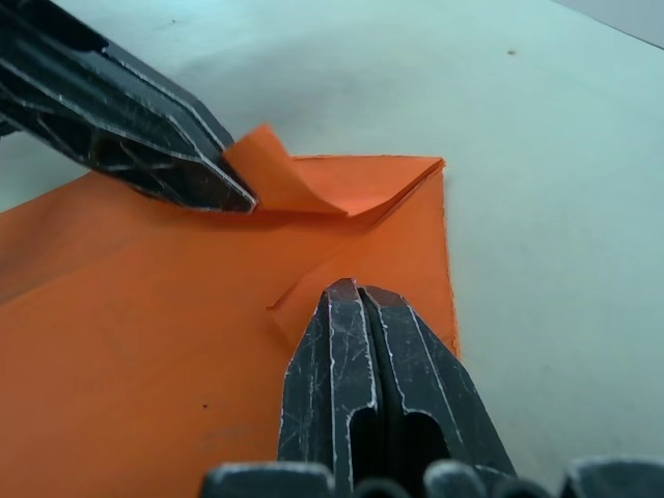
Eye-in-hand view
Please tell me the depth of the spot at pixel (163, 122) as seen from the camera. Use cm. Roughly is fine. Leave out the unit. 10
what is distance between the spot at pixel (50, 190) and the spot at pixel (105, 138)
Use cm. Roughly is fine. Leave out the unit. 6
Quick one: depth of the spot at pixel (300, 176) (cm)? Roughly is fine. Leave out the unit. 11
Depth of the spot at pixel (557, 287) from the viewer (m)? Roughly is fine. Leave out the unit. 0.11
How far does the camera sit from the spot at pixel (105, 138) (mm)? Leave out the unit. 95
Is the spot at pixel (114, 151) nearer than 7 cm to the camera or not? Nope.
